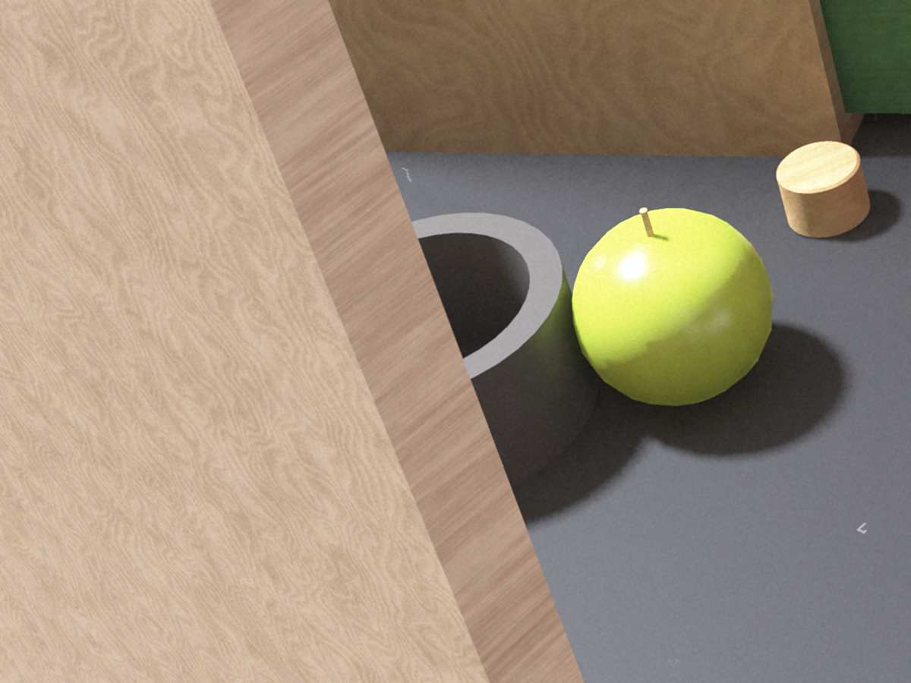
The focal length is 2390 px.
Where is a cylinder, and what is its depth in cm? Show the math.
Location: (823, 189)
Edge pixels: (812, 143), (835, 235)
Apparent size = sqrt((835 - 812)^2 + (235 - 143)^2) = 95 px
True size ≈ 3.5 cm
Distance from the camera = focal length * true size / apparent size = 2390 * 3.5 / 95 = 88.1 cm
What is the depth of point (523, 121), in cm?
92.9
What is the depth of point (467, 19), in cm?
90.6
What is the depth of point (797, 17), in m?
0.84
